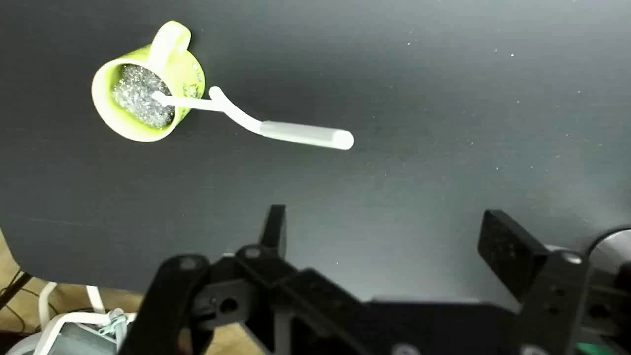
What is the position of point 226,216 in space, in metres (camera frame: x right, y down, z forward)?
(-0.140, 0.057, 0.557)

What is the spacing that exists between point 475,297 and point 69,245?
69.0cm

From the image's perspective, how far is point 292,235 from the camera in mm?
573

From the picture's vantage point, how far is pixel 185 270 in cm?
10.3

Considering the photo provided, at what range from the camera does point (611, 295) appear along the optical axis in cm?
11.1

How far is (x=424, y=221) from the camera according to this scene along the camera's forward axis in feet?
1.80

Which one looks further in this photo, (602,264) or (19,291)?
(19,291)

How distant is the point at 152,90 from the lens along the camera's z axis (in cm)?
40.7

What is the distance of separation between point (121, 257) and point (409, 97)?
0.53 meters

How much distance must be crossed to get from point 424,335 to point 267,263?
0.05m

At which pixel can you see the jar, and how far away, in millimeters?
(612, 251), 531 millimeters

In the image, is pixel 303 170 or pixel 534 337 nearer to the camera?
pixel 534 337

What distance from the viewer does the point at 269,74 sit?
444mm

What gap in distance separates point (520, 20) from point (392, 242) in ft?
1.12

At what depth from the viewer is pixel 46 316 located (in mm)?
1443

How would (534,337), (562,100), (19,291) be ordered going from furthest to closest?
(19,291) → (562,100) → (534,337)

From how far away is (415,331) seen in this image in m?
0.08

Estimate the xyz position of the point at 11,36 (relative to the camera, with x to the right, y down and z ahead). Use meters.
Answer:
(-0.364, -0.170, 0.430)
